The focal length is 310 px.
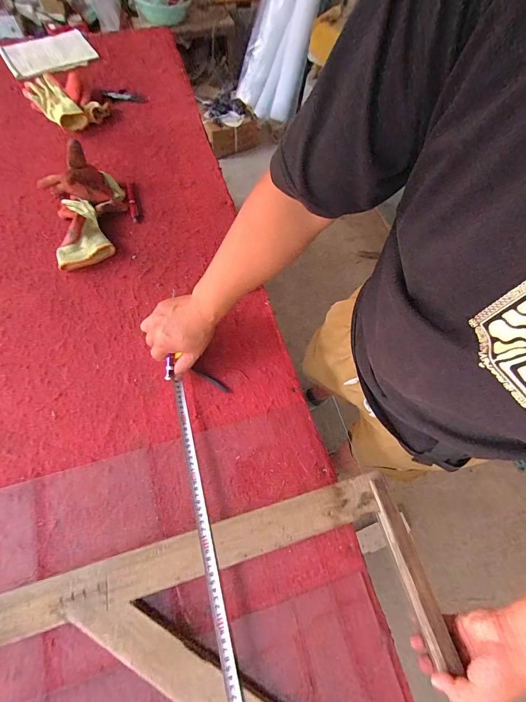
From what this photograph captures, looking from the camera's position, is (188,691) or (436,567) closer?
(188,691)

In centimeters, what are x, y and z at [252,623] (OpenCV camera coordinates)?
(-1.6, 39.9, 45.6)

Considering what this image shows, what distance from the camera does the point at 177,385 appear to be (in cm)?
57.9

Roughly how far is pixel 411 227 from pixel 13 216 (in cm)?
93.0

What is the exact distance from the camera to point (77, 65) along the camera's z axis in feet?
3.91

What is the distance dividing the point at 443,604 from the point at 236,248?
4.998 feet

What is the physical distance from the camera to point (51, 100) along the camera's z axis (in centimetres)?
94.6

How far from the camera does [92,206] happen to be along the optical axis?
749mm

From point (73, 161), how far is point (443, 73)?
2.825 feet

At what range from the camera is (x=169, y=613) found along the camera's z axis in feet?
1.55

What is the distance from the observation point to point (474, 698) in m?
0.38

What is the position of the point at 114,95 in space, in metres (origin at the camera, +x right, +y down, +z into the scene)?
(-0.494, -0.848, 1.033)

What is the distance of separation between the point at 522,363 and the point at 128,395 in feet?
1.91

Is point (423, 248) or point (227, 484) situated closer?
point (423, 248)

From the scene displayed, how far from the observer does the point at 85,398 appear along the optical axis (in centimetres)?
58.7

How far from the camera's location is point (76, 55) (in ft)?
3.88

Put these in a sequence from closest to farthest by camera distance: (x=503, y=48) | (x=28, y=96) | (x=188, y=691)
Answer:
1. (x=503, y=48)
2. (x=188, y=691)
3. (x=28, y=96)

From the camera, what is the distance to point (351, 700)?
0.43 metres

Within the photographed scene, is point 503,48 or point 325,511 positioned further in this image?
point 325,511

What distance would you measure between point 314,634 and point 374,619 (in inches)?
3.75

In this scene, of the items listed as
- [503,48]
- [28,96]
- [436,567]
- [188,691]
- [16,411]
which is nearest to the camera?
[503,48]

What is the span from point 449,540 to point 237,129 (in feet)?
9.46

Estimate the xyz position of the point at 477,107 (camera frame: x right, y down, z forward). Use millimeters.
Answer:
(124, -142, 181)
